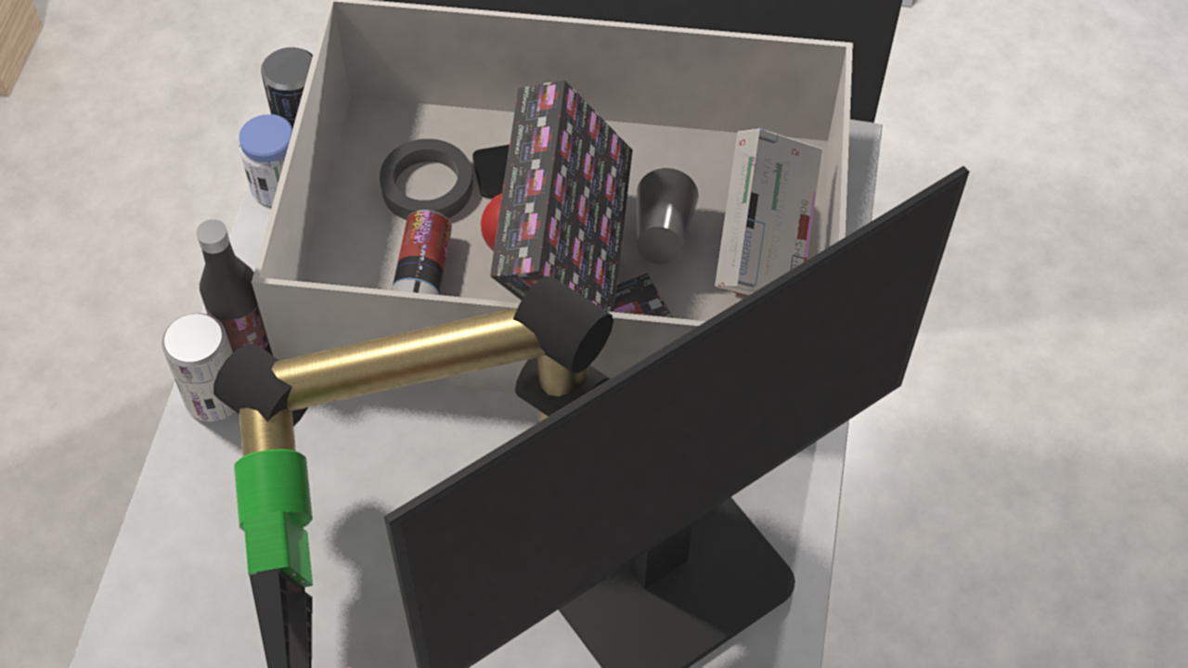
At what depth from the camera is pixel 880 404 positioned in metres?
2.829

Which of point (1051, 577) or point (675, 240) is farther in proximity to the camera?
point (1051, 577)

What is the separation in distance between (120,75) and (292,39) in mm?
338

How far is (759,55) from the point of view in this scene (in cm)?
189.9

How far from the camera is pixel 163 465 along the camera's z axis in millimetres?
1770

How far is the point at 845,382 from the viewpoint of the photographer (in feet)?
5.161

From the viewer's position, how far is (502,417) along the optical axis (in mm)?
1804

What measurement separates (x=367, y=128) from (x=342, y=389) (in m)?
0.549

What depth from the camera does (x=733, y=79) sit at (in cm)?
193.9

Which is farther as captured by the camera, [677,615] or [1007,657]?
[1007,657]

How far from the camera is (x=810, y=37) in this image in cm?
226.8

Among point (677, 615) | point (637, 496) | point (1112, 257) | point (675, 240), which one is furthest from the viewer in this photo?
point (1112, 257)

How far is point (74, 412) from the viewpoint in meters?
2.809

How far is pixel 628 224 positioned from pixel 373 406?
37.3 cm

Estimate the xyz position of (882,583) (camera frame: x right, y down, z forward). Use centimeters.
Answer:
(46.0, 39.8, 265.1)

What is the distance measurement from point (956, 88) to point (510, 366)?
5.637 feet

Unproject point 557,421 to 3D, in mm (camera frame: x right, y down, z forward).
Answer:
(-28, 66, 1255)
